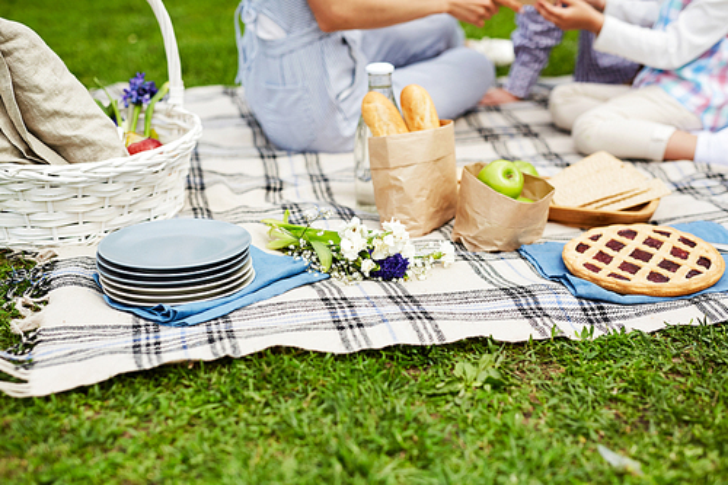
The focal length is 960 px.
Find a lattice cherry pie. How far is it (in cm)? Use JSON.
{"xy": [644, 259], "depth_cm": 162.2}
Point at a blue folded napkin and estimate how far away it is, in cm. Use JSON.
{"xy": [256, 290], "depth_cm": 156.2}
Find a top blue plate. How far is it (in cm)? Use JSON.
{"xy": [173, 245], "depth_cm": 153.0}
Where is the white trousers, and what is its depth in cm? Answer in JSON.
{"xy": [620, 118], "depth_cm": 216.7}
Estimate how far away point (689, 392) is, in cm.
140.4
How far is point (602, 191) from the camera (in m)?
1.873
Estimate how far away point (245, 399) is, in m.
1.383
